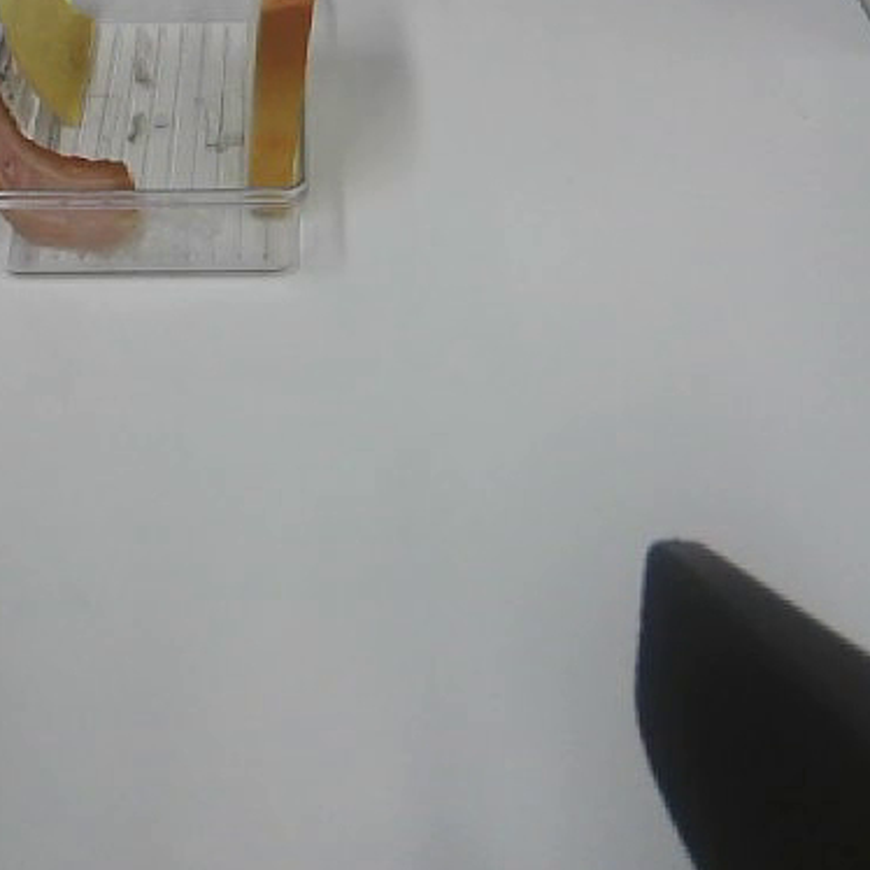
In the approach direction, what's the distance between the fingertips and the bacon at pixel <10, 161>, in centimeters? Return JSON.

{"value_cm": 34.6}

In the left-right direction, how far is the bacon at pixel <10, 161> from the fingers, in centimeters? Return JSON. Use signs: + is right.

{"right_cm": -9.8}

